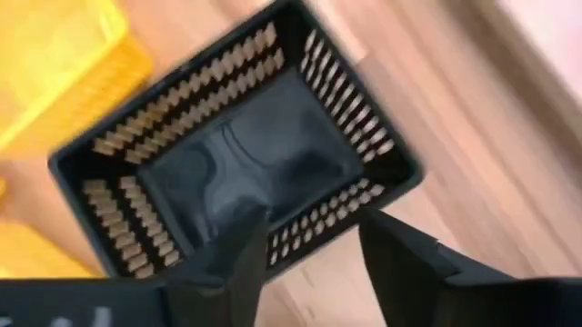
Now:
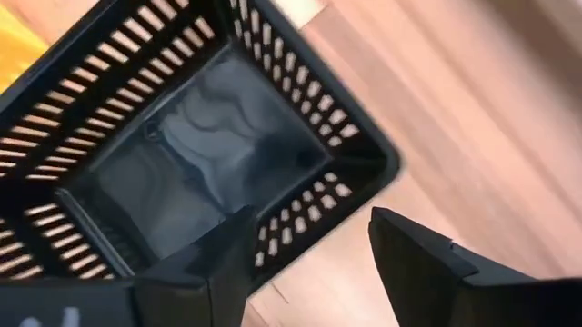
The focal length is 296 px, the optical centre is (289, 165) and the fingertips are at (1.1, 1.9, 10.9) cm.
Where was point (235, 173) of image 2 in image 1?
[281, 173]
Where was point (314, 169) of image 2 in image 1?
[347, 177]
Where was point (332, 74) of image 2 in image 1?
[379, 102]
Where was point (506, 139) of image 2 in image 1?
[502, 170]
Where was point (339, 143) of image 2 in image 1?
[372, 159]
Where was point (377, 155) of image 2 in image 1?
[404, 168]
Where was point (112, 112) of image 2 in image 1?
[196, 116]
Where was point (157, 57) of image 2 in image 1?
[241, 79]
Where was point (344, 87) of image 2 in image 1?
[389, 114]
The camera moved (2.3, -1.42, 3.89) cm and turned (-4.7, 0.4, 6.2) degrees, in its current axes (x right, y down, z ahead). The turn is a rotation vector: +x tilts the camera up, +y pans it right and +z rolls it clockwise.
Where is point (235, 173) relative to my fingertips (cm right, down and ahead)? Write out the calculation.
Same point in image 1: (281, 173)
Lens distortion: small
Without the rotation = (281, 173) rotated by (4.7, -0.4, -6.2) degrees = (279, 150)
Disparity in x = 279 − 235 = 44 px
Pixels from centre = 279 − 289 = -10 px
Depth = (focal length × move right − pixels from centre × move ahead) ÷ disparity = (296 × 2.3 − (-10) × 3.89) ÷ 44 = (680.8 − (-38.9)) ÷ 44 = 719.7 ÷ 44 = 16.4 cm
Right of the camera = (x − centre x) × depth ÷ focal length = (235 − 289) × 16.4 ÷ 296 = -3.0 cm
Down from the camera = (y − centre y) × depth ÷ focal length = (173 − 165) × 16.4 ÷ 296 = 0.4 cm
From the fingertips = (right, down, depth) − fingertips = (-3.0, 0.4, 16.4) − (1.1, 1.9, 10.9) = (-4.1, -1.5, 5.5) cm
Would closing now pinch that exact spot? no
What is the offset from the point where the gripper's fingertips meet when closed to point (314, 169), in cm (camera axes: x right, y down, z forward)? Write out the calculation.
Same point in image 1: (347, 177)
Lens distortion: small
Without the rotation = (347, 177) rotated by (4.7, -0.4, -6.2) degrees = (345, 147)
Disparity in x = 345 − 314 = 31 px
Pixels from centre = 345 − 289 = 56 px
Depth = (focal length × move right − pixels from centre × move ahead) ÷ disparity = (296 × 2.3 − 56 × 3.89) ÷ 31 = (680.8 − 217.84) ÷ 31 = 462.96 ÷ 31 = 14.9 cm
Right of the camera = (x − centre x) × depth ÷ focal length = (314 − 289) × 14.9 ÷ 296 = 1.3 cm
Down from the camera = (y − centre y) × depth ÷ focal length = (169 − 165) × 14.9 ÷ 296 = 0.2 cm
From the fingertips = (right, down, depth) − fingertips = (1.3, 0.2, 14.9) − (1.1, 1.9, 10.9) = (0.2, -1.7, 4.0) cm
Would closing now pinch that exact spot? no
